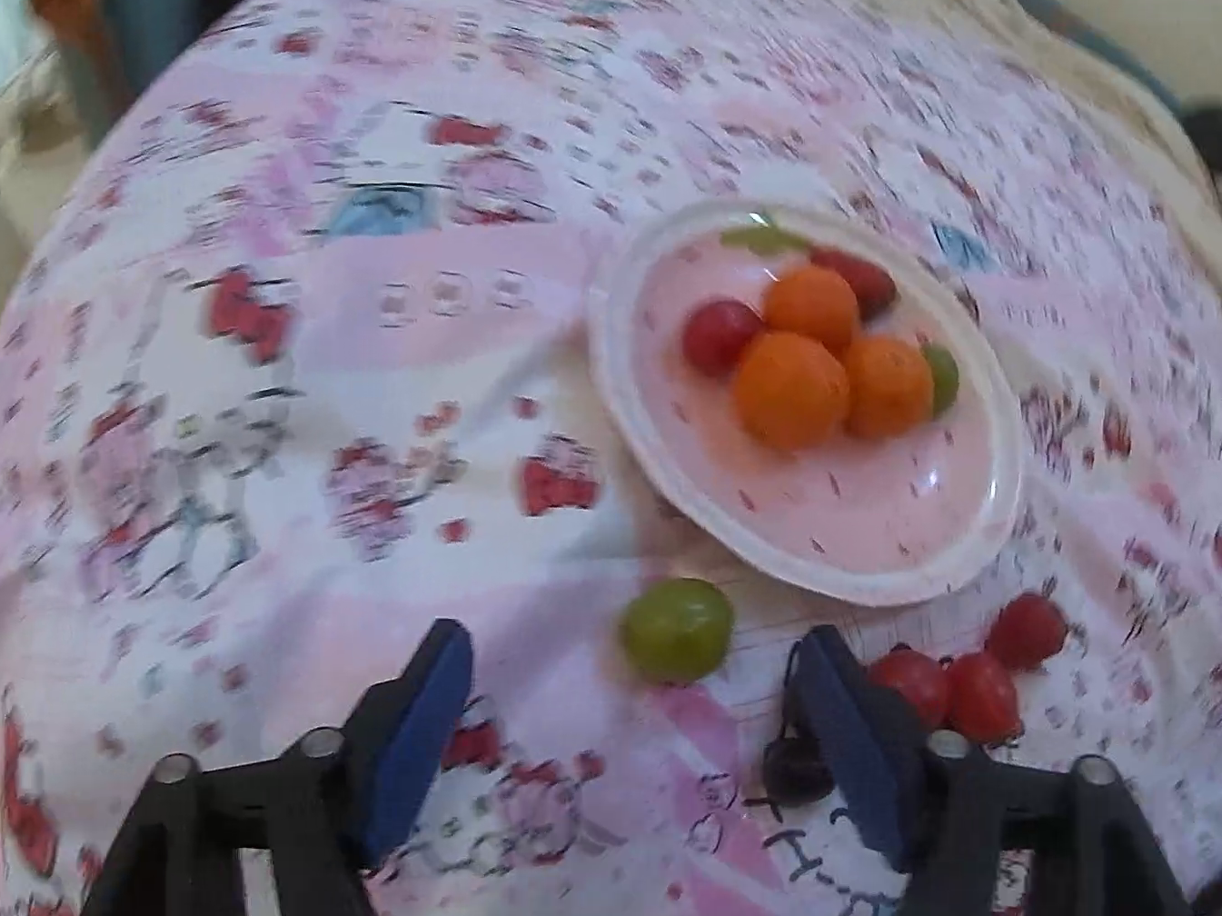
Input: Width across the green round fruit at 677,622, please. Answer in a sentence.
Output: Measured across, the green round fruit at 677,622 comes to 32 mm.
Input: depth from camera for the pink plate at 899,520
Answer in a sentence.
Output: The picture puts the pink plate at 899,520 at a depth of 207 mm.
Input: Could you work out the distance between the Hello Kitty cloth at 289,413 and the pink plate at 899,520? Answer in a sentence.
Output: The Hello Kitty cloth at 289,413 and the pink plate at 899,520 sit about 234 mm from each other.
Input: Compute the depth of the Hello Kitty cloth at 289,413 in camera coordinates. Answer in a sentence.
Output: The depth of the Hello Kitty cloth at 289,413 is 168 mm.
